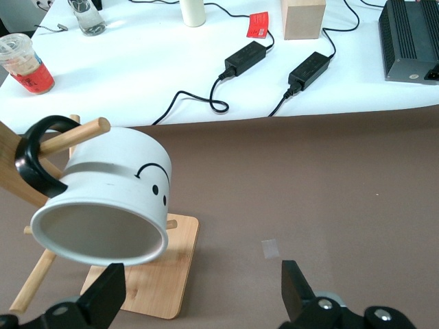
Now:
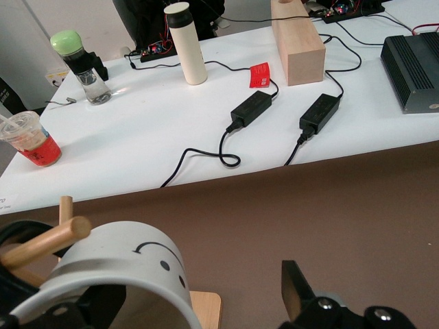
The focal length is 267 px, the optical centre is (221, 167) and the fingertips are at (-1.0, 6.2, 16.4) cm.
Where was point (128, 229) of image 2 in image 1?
[138, 143]
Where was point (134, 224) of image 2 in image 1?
[144, 137]
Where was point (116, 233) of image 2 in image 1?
[127, 143]
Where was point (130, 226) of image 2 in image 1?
[140, 139]
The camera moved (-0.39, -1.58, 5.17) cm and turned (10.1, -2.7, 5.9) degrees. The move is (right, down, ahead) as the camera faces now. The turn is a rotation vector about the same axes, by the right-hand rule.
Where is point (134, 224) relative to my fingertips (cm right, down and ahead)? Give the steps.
In image 1: (144, 137)
Lens distortion: small
With the camera's turn undone = (144, 137) rotated by (-10.1, 2.7, -5.9) degrees = (157, 192)
Disparity in y = 192 − 224 = -32 px
Pixels from centre = 192 − 167 = 25 px
Depth = (focal length × move down − pixels from centre × move ahead) ÷ disparity = (267 × (-1.58) − 25 × 5.17) ÷ (-32) = (-421.86 − 129.25) ÷ (-32) = -551.11 ÷ (-32) = 17.2 cm
Right of the camera = (x − centre x) × depth ÷ focal length = (134 − 221) × 17.2 ÷ 267 = -5.6 cm
Down from the camera = (y − centre y) × depth ÷ focal length = (224 − 167) × 17.2 ÷ 267 = 3.7 cm
From the fingertips = (right, down, depth) − fingertips = (-5.6, 3.7, 17.2) − (-1.0, 6.2, 16.4) = (-4.6, -2.5, 0.8) cm
If I closed now, would that point be between the fingertips? no
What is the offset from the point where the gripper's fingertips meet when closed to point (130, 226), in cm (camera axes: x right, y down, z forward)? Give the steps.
In image 1: (140, 139)
Lens distortion: small
With the camera's turn undone = (140, 139) rotated by (-10.1, 2.7, -5.9) degrees = (154, 194)
Disparity in y = 194 − 226 = -32 px
Pixels from centre = 194 − 167 = 27 px
Depth = (focal length × move down − pixels from centre × move ahead) ÷ disparity = (267 × (-1.58) − 27 × 5.17) ÷ (-32) = (-421.86 − 139.59) ÷ (-32) = -561.45 ÷ (-32) = 17.5 cm
Right of the camera = (x − centre x) × depth ÷ focal length = (130 − 221) × 17.5 ÷ 267 = -6.0 cm
Down from the camera = (y − centre y) × depth ÷ focal length = (226 − 167) × 17.5 ÷ 267 = 3.9 cm
From the fingertips = (right, down, depth) − fingertips = (-6.0, 3.9, 17.5) − (-1.0, 6.2, 16.4) = (-5.0, -2.3, 1.1) cm
If I closed now, would that point be between the fingertips? no
